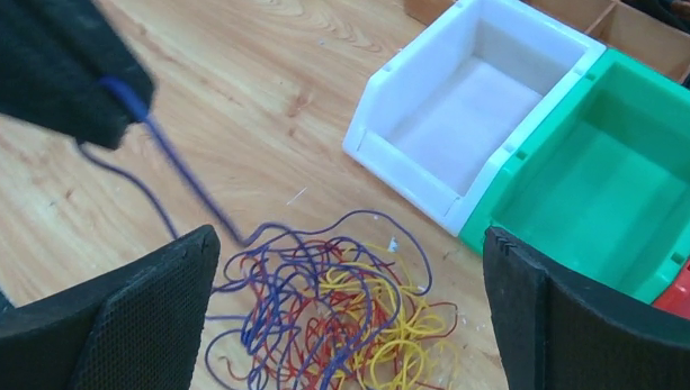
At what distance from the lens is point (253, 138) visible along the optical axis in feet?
1.486

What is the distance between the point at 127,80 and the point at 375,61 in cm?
40.4

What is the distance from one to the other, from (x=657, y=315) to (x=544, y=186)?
33.3cm

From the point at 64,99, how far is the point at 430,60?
34.8cm

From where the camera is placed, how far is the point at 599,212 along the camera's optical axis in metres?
0.379

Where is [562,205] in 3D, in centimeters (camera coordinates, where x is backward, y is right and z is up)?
(-38.4, 17.7, -0.8)

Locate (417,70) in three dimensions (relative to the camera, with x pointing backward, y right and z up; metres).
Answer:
(-0.393, 0.060, 0.103)

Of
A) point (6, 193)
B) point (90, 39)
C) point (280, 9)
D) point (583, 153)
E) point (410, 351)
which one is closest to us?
point (90, 39)

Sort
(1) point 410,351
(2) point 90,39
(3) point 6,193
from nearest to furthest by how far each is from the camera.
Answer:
(2) point 90,39, (1) point 410,351, (3) point 6,193

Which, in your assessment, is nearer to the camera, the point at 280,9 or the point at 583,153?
the point at 583,153

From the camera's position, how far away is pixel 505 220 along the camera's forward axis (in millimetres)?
383

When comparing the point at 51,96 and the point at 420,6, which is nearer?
the point at 51,96

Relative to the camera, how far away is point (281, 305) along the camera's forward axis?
0.380 metres

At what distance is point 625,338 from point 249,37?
0.502 m

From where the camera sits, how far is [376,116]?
15.42 inches

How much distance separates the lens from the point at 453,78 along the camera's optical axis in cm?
45.3

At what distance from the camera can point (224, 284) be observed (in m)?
0.392

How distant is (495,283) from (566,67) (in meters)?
0.316

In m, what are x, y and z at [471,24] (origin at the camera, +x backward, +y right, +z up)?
(-0.416, 0.112, 0.151)

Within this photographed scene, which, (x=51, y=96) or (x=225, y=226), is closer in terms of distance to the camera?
(x=51, y=96)

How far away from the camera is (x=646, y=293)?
28.4 centimetres

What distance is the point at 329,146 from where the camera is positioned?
43.9 centimetres

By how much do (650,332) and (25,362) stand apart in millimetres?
88
